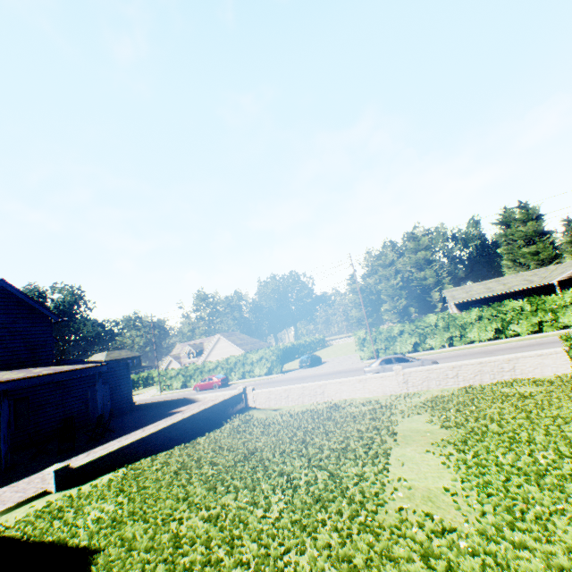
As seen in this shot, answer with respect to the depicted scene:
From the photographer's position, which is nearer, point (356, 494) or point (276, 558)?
point (276, 558)

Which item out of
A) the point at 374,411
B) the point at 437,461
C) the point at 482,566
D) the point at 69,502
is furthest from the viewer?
the point at 374,411

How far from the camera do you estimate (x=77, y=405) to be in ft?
59.9

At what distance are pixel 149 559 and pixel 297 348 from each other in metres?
58.2

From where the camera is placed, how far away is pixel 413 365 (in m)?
18.8

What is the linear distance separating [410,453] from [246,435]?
711 centimetres

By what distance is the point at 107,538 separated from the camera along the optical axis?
17.2ft

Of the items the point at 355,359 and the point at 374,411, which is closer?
the point at 374,411

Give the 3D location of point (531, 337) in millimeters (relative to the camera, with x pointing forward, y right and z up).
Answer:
(25016, 21459, -4495)

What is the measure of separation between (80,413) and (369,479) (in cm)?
2001

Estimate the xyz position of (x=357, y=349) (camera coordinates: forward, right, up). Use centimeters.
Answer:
(3303, 831, -728)

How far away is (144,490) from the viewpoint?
7094 millimetres

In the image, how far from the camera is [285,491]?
5.75m

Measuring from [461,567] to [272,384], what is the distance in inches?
1076

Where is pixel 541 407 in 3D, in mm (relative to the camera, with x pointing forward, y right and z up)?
(8492, 7577, -3596)

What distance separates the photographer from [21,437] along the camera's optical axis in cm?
1552

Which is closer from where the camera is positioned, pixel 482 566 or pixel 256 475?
pixel 482 566

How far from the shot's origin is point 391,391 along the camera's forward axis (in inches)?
643

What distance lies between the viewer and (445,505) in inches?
175

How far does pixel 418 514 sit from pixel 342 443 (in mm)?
3875

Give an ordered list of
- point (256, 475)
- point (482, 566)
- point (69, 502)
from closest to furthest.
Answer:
point (482, 566) < point (256, 475) < point (69, 502)

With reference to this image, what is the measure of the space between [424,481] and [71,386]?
20949 millimetres

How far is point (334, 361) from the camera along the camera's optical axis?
127ft
